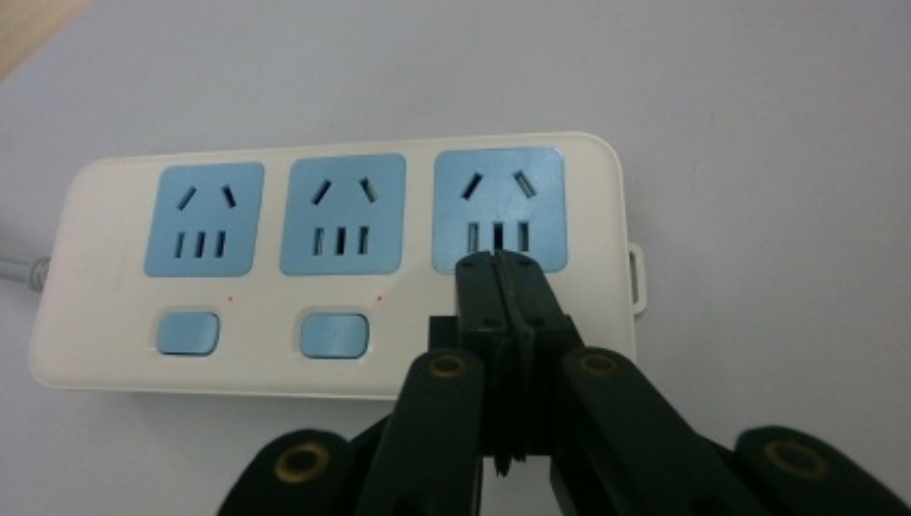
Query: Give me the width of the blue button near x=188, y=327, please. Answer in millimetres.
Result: 11
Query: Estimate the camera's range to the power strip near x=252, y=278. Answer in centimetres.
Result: 12.7
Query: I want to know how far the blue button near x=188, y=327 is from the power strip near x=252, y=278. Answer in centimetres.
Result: 2.2
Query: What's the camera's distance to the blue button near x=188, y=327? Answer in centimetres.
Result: 12.6
